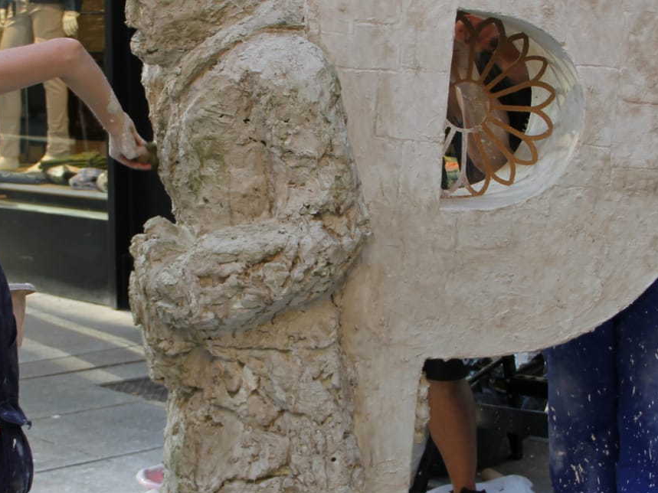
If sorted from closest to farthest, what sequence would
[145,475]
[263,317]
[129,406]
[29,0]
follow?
[263,317], [145,475], [129,406], [29,0]

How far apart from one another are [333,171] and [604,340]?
145cm

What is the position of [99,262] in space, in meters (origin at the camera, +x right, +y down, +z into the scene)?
(-1.46, 0.10, 9.02)

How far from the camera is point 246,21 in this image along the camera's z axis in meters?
3.58

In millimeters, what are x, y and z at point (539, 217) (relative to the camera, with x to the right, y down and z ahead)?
(573, -77, 3943)

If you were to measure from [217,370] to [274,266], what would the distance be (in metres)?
0.35

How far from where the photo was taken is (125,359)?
779 cm

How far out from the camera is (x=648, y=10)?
3995mm

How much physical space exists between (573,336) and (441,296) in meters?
0.45

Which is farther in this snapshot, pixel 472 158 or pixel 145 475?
pixel 145 475

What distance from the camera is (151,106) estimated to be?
377cm

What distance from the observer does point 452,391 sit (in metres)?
5.00

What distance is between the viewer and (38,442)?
20.2ft

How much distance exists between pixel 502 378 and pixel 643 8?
2.36 meters

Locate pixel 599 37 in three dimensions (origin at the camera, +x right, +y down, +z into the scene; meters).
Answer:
(0.73, -0.57, 3.94)

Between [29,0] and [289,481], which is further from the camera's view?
[29,0]

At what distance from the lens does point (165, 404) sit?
7.04m

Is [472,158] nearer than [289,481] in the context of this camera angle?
No

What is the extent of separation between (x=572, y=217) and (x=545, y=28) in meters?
0.52

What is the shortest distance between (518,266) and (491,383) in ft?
7.06

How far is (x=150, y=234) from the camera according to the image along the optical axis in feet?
12.2

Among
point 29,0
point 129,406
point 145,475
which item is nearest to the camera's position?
point 145,475

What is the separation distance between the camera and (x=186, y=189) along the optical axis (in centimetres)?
364
